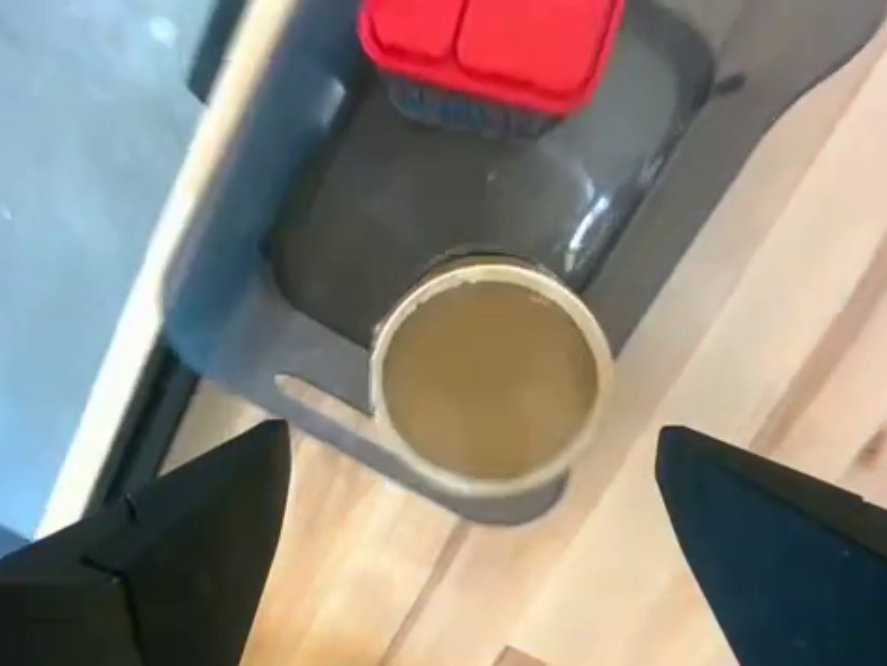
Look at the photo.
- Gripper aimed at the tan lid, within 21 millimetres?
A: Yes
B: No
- A
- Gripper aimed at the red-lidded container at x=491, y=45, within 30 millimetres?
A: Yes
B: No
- B
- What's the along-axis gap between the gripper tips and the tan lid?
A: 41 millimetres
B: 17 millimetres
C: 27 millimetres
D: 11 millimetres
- A
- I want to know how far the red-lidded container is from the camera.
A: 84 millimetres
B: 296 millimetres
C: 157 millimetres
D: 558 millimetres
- C
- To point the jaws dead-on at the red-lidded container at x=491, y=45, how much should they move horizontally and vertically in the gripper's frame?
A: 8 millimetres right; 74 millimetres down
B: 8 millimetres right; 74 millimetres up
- B
